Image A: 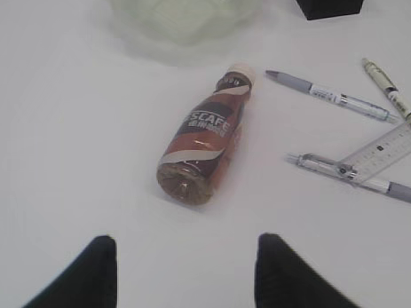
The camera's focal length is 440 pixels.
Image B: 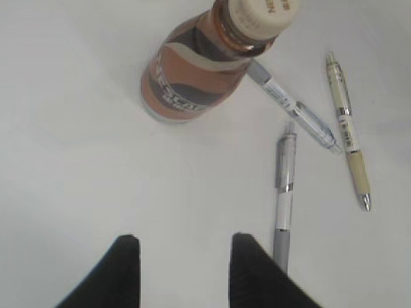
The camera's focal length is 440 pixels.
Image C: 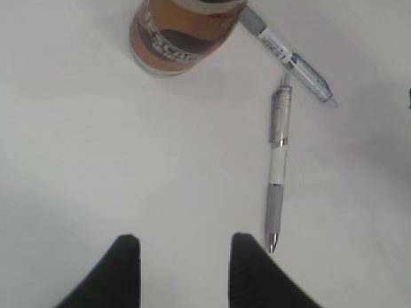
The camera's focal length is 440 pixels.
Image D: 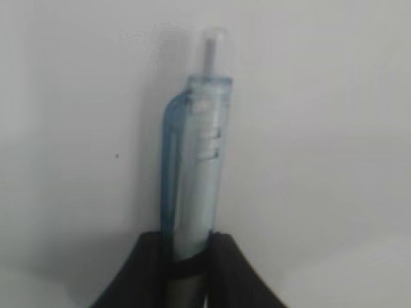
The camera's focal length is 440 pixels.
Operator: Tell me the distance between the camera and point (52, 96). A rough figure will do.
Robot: About 4 in.
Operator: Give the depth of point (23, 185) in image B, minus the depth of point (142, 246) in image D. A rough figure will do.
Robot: 8 in.
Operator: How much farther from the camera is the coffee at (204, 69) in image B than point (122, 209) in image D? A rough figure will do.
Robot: 6 in.
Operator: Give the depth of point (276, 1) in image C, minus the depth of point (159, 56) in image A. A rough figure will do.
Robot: -6 in.
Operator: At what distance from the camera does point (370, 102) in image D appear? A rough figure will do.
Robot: About 5 in.
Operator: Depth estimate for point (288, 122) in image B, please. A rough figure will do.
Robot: About 16 in.
